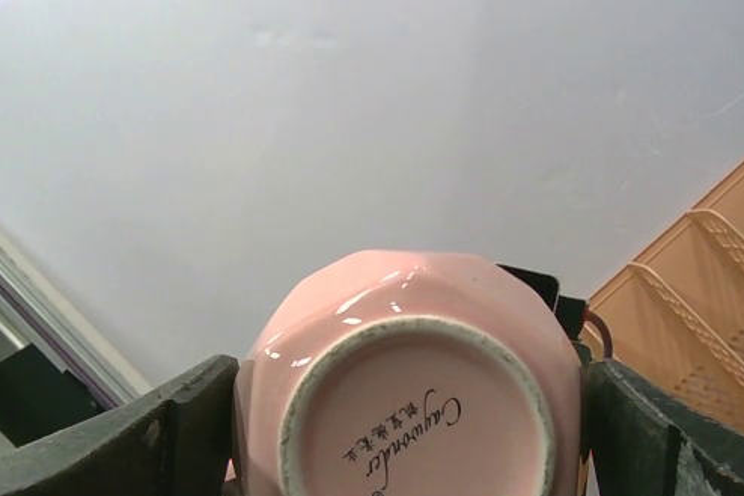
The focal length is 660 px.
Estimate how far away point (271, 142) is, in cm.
70.5
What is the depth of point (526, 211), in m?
0.699
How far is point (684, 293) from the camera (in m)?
0.689
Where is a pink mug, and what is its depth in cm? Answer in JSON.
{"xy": [407, 376], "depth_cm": 11.0}
